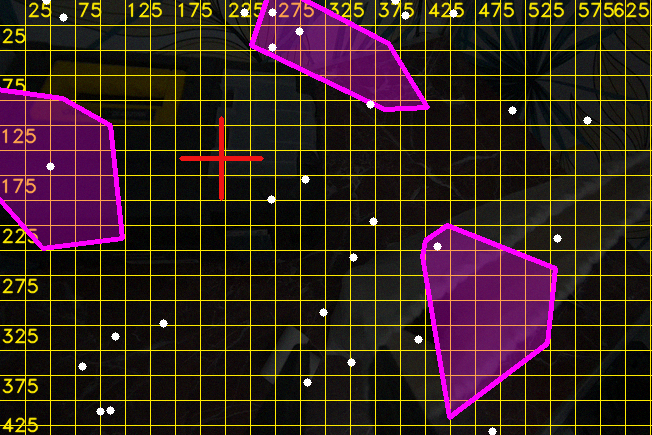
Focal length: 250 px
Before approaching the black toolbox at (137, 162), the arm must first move 17.8 cm left and 2.4 cm up.
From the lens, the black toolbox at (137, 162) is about 22.1 cm away.
